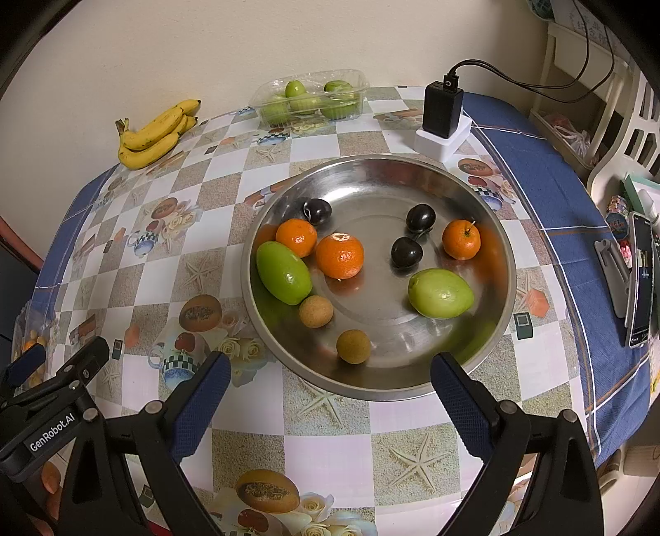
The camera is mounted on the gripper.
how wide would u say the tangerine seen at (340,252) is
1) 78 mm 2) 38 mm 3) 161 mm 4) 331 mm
2) 38 mm
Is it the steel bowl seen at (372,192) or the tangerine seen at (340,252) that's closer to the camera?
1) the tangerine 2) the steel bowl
1) the tangerine
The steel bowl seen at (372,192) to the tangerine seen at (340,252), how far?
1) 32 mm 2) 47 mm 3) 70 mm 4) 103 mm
4) 103 mm
